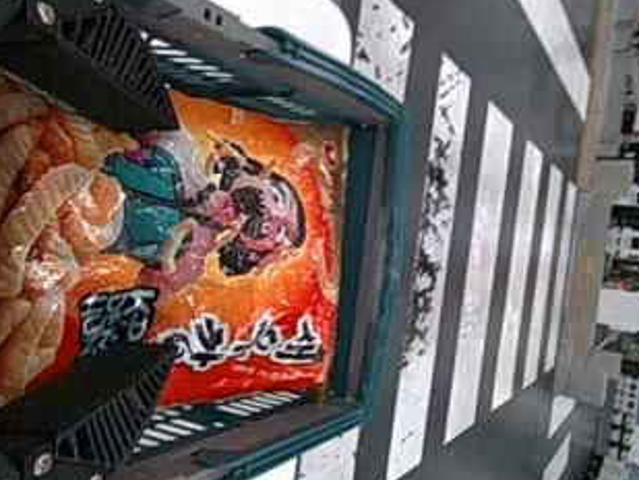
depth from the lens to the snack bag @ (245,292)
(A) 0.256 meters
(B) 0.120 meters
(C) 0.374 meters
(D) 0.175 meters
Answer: A
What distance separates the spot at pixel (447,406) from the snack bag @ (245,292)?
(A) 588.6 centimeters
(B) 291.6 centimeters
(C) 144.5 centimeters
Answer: B
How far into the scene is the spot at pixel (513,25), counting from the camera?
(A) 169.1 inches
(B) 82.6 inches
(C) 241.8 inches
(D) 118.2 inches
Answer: D
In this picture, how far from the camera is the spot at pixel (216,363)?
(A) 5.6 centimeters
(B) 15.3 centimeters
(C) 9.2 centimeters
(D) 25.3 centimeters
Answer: D
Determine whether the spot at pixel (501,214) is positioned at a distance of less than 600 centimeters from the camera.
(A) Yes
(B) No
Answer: A
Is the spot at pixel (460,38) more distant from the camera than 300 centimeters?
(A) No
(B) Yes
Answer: A
